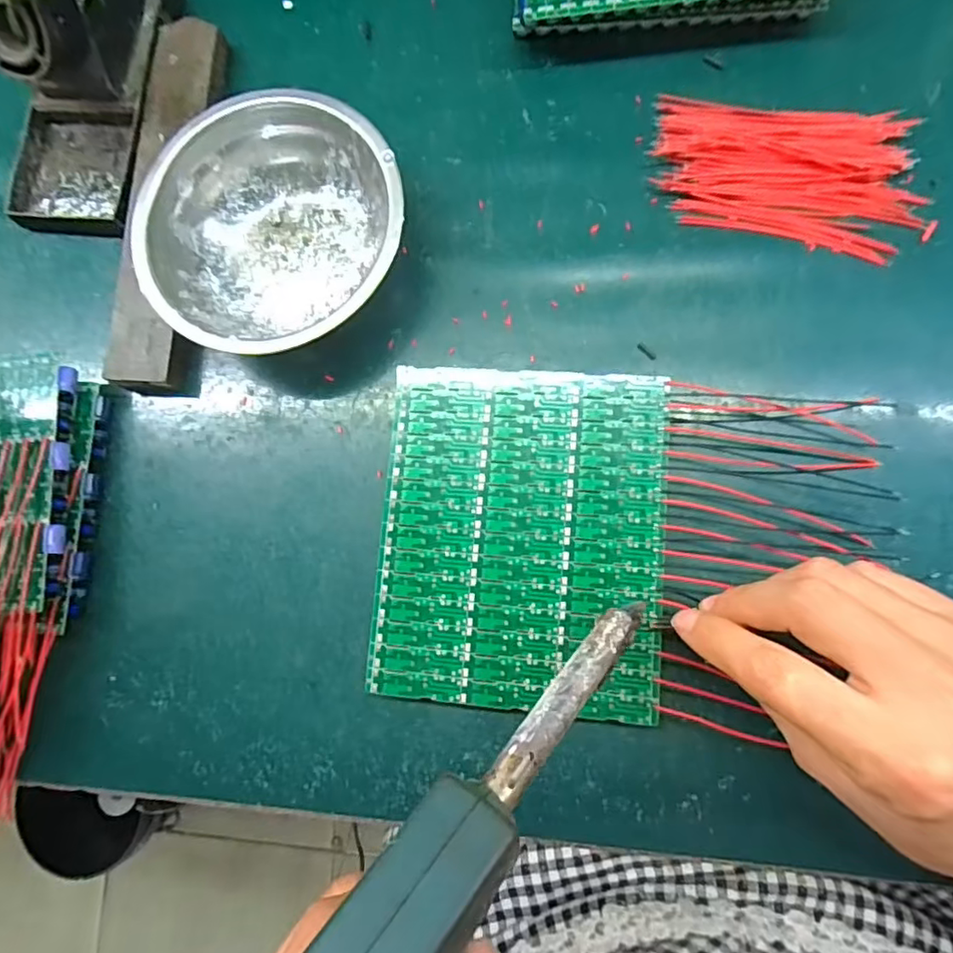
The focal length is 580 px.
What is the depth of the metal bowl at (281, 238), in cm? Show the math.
Endpoints: (128, 222), (405, 222)
Physical size: about 13.7 cm
Size in the image = 405 - 128 = 277 px
Distance from the camera = focal length * physical size / size in the image = 580 * 13.7 / 277 = 28.7 cm
